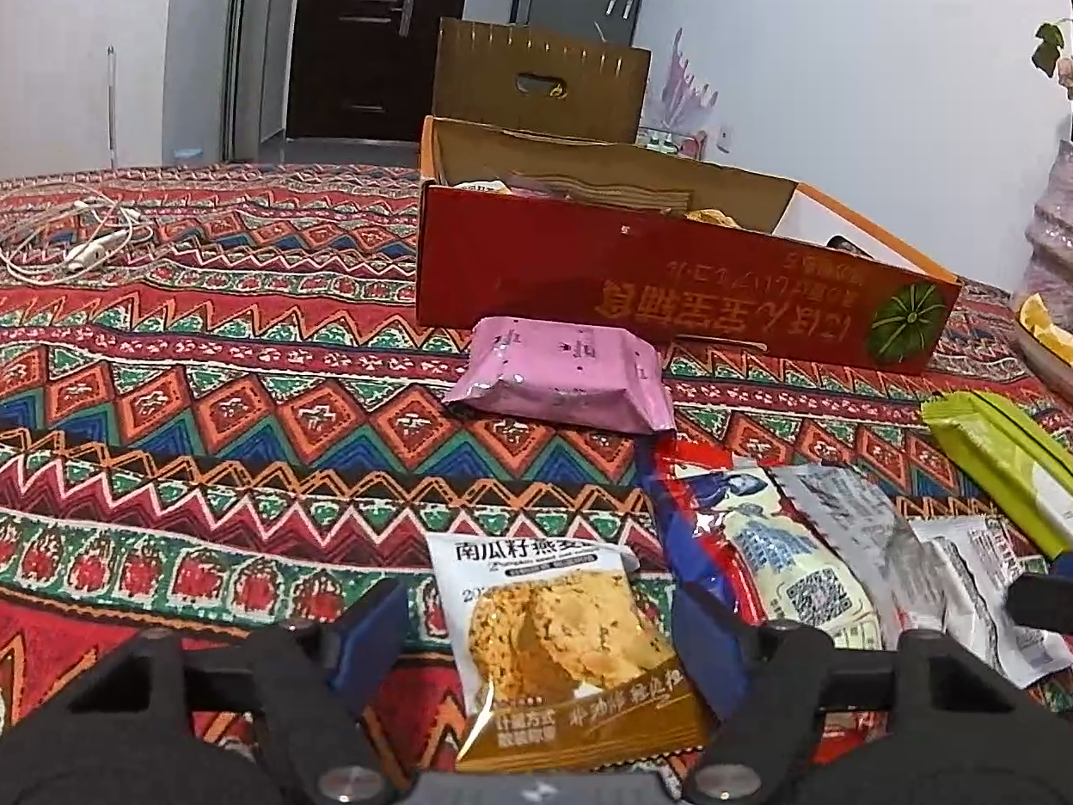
What size is the pink packet at (591, 376) along its longest edge?
A. 2.4 cm B. 3.6 cm C. 5.3 cm D. 7.8 cm
D.
Could you tell me how far apart the red cardboard box at (616, 252) and the pink packet at (591, 376) really are?
A. 7.9 cm B. 5.4 cm
A.
Depth of the pink packet at (591, 376) from the viewer?
A. 24.5 cm B. 51.6 cm C. 11.6 cm
A.
